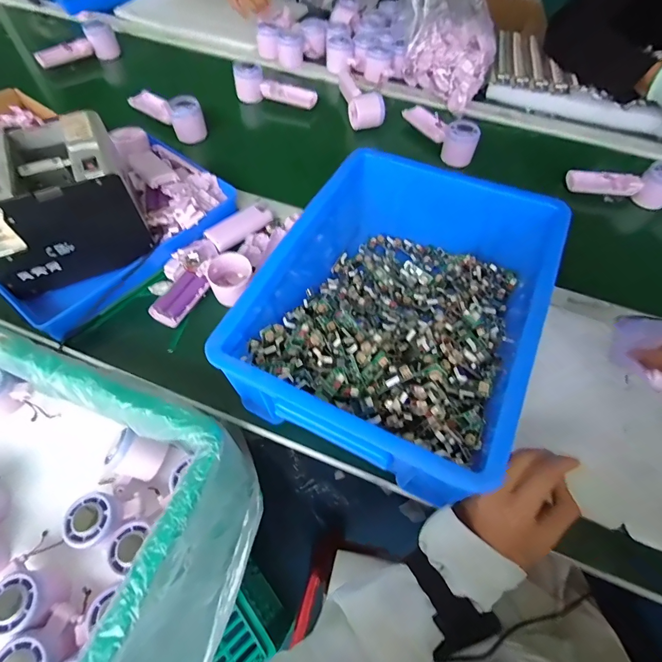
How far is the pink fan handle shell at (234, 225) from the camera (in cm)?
56.0
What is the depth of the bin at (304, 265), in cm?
41.8
